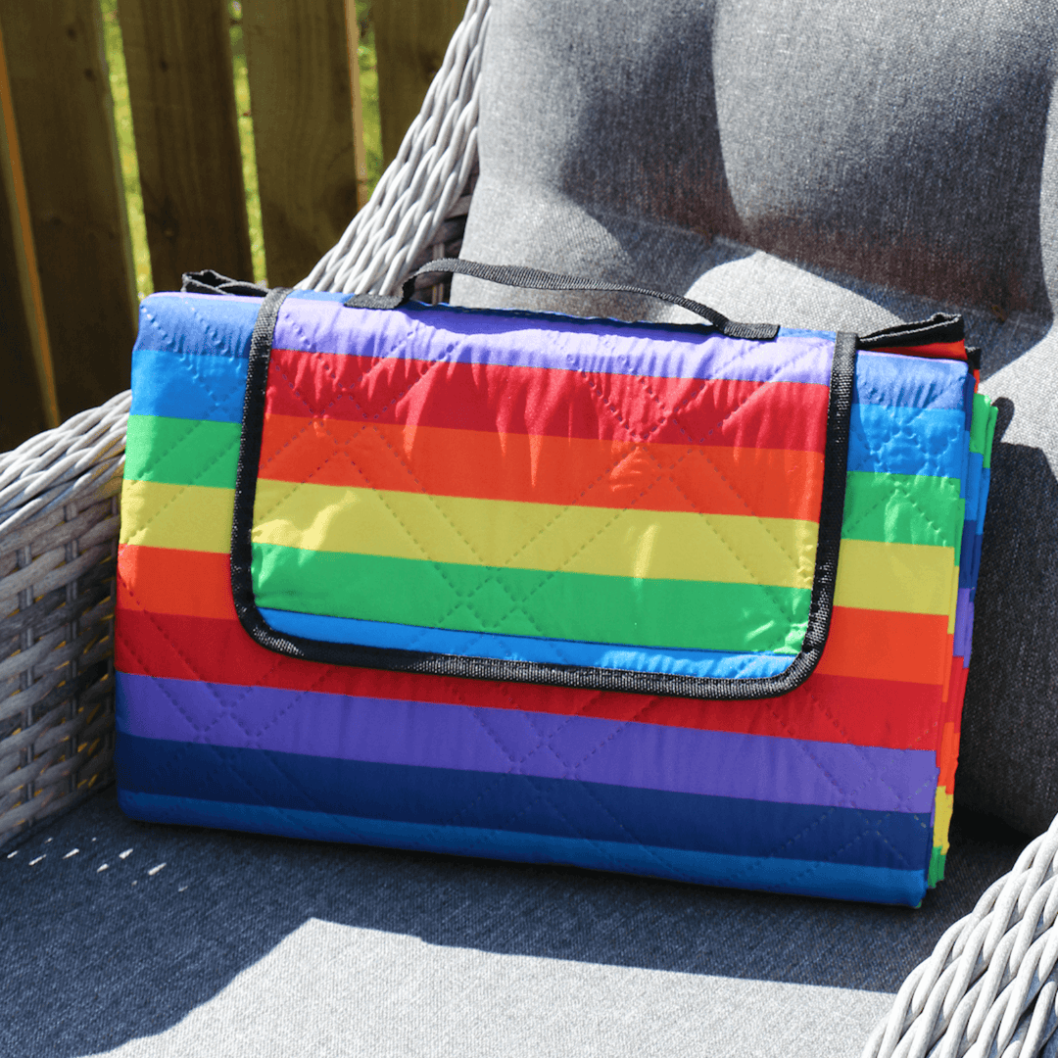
how far away is the folded picnic blanket @ (554, 591) from the camera in this shot
Roughly is fine.
=> Roughly 70 cm from the viewpoint.
Guess how far the spot at pixel (588, 50) is from the lens. Roughly is fine.
=> The camera is 82 cm from the spot at pixel (588, 50).
Checking: how far is the spot at pixel (372, 519) from my camera right now? Roughly is fine.
=> Depth: 71 cm.
Can you tell me whether the spot at pixel (670, 245) or the spot at pixel (359, 695) is closer to the camera?
=> I'd say the spot at pixel (359, 695).
